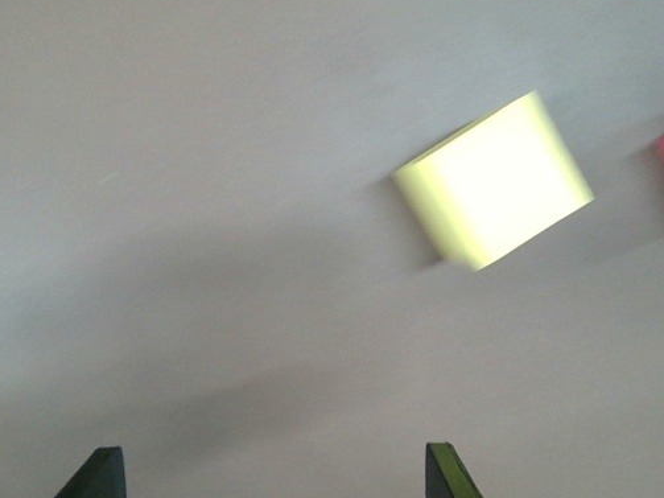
Operator: Which of the spot at <99, 466> or the spot at <93, 428> is the shorter distance from the camera?
Robot: spot at <99, 466>
Operator: Estimate the distance between the camera and the spot at <497, 460>. Give it in meters.
Robot: 0.330
Operator: Camera distance of the spot at <658, 201> in meters?
Robot: 0.320
